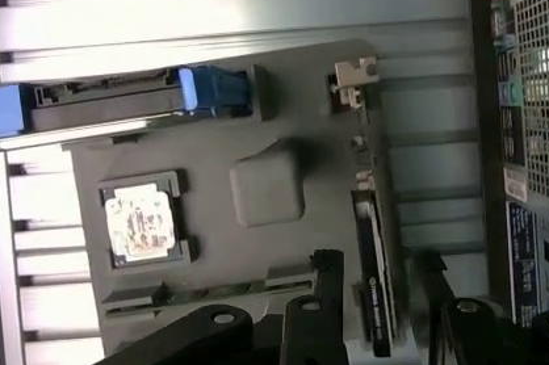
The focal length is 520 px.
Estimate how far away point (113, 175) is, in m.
0.356
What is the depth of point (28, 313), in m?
0.365
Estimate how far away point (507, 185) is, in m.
0.344
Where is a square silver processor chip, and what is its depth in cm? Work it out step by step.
Location: (141, 221)
Endpoints: (135, 187), (145, 258)
Size in pixels = √((145 - 135)² + (258 - 187)²) = 72 px
Real size ≈ 4.8 cm
Depth = focal length × real size / size in pixels = 520 × 4.8 / 72 = 34.7 cm
